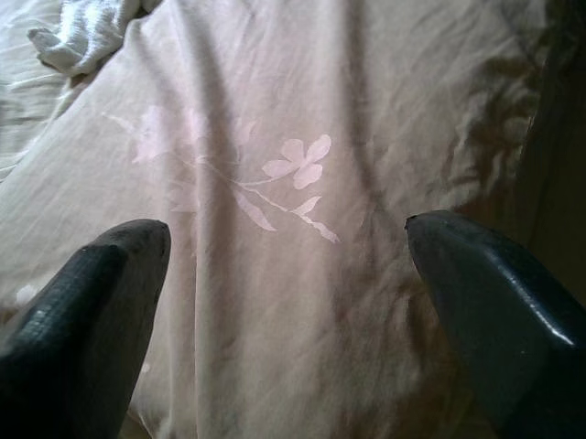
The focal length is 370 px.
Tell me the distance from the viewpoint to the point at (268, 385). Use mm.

155 millimetres.

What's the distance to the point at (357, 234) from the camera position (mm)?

177 millimetres.

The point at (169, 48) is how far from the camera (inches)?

11.9 inches.

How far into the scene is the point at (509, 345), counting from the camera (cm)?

6.4 centimetres.

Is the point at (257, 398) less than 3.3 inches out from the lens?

Nope.

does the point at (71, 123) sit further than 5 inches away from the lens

Yep.

